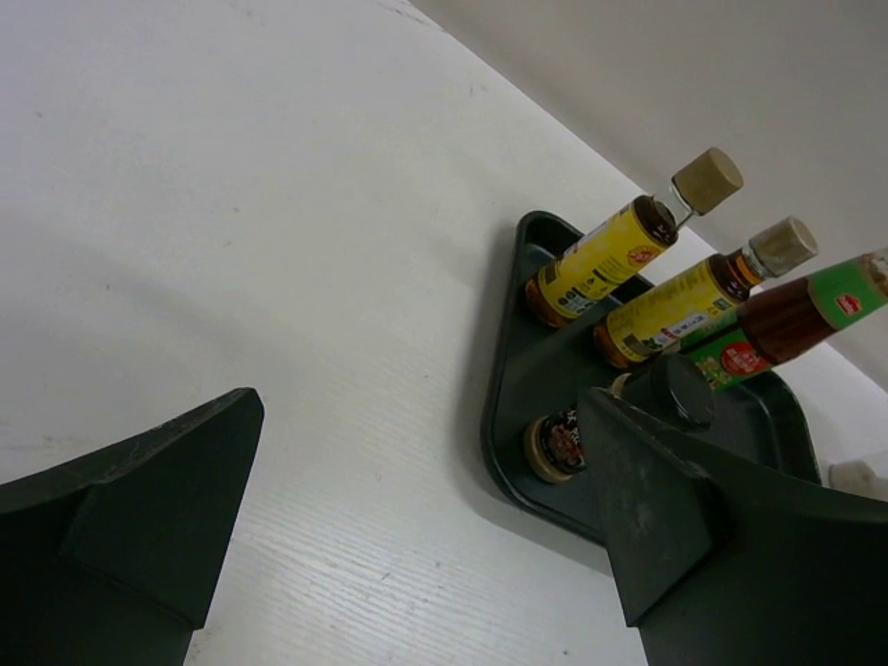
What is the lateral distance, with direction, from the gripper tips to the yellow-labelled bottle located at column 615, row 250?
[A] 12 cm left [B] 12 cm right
B
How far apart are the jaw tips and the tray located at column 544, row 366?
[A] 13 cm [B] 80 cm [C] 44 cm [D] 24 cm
D
